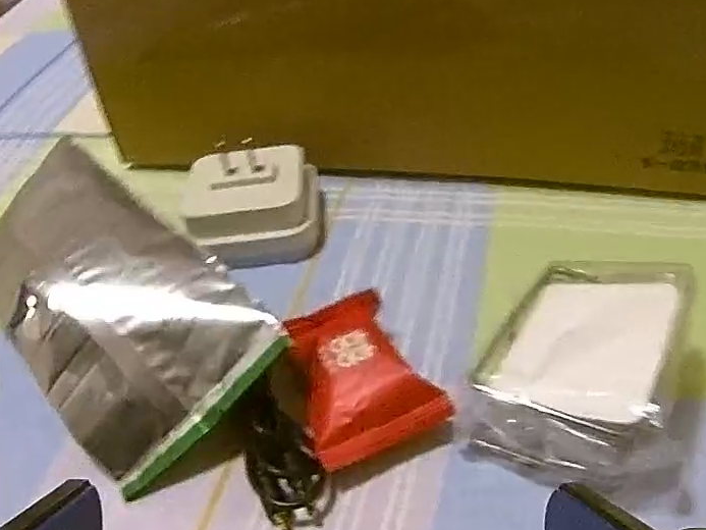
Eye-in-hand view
Which vertical line of a 3x3 composition grid lies farther from the silver foil bag at pixel (123, 319): left or right?
right
If the photo were a map with north at the top, would the white plug adapter be north of the red snack packet at pixel (360, 377)?
yes
Reading the image from its top edge downward, does the white plug adapter come after the red snack packet at pixel (360, 377)?
no
If one arm comes in from the left edge of the photo and another from the right, which arm is farther from the silver foil bag at pixel (123, 319), right or left?
right
